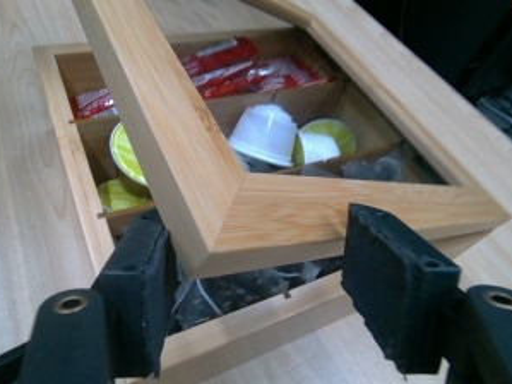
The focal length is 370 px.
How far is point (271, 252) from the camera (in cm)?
9.5
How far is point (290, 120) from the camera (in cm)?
25.6
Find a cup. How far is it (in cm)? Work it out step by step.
Location: (266, 129)
Opposite edges: (234, 130), (293, 137)
Size in the image = √((293 - 234)² + (137 - 130)²) = 59 px
Real size ≈ 4.1 cm
Depth = focal length · real size / size in the image = 370 · 4.1 / 59 = 25.7 cm
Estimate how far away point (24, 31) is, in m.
0.376
